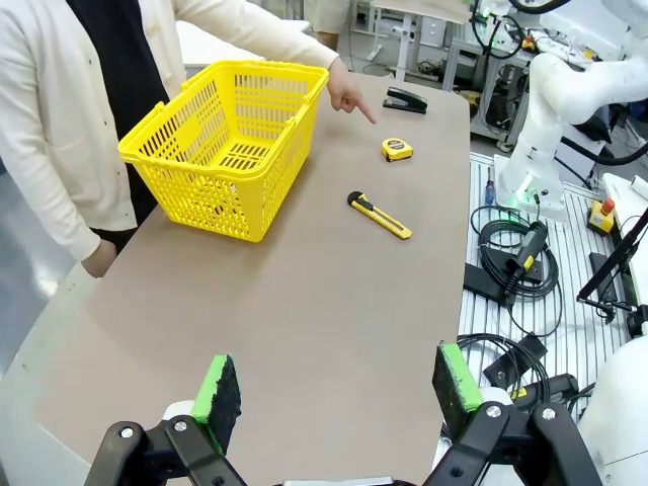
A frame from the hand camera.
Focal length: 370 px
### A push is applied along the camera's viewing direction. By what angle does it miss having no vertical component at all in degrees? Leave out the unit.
50

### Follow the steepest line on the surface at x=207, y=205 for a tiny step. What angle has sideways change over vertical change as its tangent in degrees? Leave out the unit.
9

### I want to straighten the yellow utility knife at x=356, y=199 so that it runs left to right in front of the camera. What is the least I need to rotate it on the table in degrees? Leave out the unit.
47

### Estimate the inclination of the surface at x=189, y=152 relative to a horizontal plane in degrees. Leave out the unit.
84

